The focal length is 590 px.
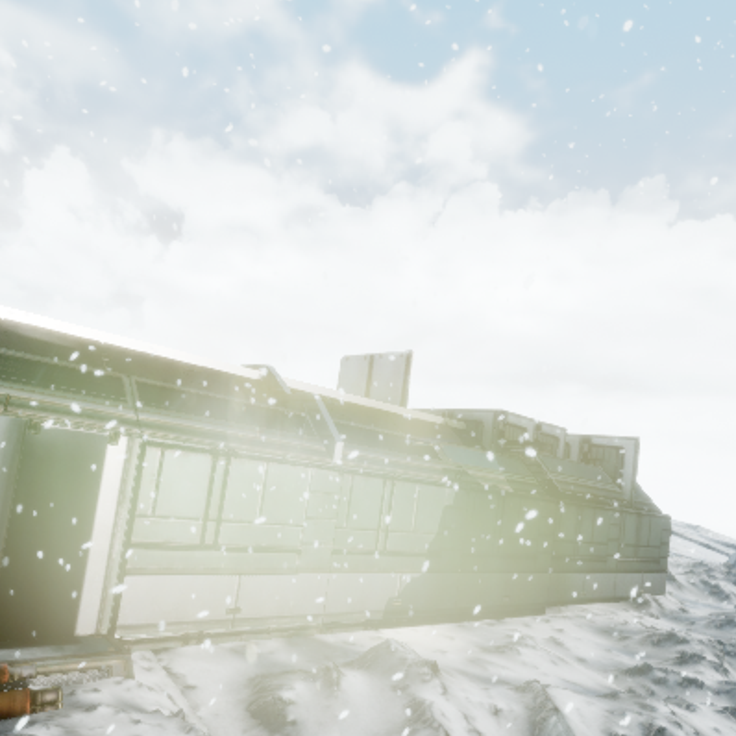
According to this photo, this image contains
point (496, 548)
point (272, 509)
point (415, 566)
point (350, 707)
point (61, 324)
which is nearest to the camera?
point (350, 707)

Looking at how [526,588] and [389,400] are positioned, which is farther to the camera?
[389,400]

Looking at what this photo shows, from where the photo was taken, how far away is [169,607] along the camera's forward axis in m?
7.96

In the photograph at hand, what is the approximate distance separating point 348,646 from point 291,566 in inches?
64.2

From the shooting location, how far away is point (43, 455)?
23.4ft

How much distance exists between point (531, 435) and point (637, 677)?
790 centimetres

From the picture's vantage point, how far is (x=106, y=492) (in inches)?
300

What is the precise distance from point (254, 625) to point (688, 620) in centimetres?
1389

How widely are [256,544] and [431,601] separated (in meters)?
4.53

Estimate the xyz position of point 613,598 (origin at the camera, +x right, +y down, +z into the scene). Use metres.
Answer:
(6.95, 6.68, 16.90)

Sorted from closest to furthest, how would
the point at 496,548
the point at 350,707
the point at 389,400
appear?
1. the point at 350,707
2. the point at 496,548
3. the point at 389,400

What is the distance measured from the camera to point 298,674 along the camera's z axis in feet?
24.3

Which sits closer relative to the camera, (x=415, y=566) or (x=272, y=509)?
(x=272, y=509)

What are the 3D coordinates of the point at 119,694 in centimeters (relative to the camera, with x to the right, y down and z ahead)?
(-280, 369, 619)

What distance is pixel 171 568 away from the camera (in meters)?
8.01

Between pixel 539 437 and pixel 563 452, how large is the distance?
147cm

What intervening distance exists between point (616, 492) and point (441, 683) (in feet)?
34.7

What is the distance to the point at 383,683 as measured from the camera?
7.48m

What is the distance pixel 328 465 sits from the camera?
10.1 meters

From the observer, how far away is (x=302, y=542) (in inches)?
378

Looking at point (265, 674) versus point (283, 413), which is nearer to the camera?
point (265, 674)

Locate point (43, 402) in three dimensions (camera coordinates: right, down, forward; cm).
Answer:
(-428, 49, 750)

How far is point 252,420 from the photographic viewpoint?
15.6 m
